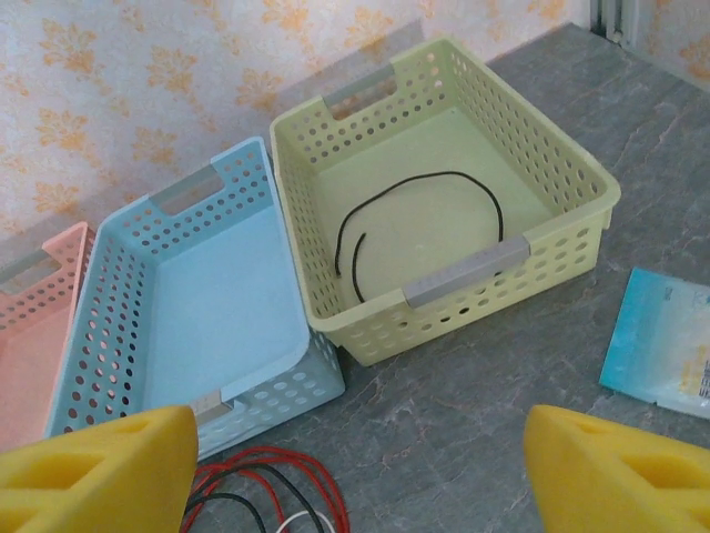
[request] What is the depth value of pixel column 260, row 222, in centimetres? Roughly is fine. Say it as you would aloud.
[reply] fifty centimetres
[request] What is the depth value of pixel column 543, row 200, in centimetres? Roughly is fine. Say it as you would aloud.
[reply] thirty-six centimetres
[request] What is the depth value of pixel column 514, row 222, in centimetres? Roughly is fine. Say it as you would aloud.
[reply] thirty-seven centimetres
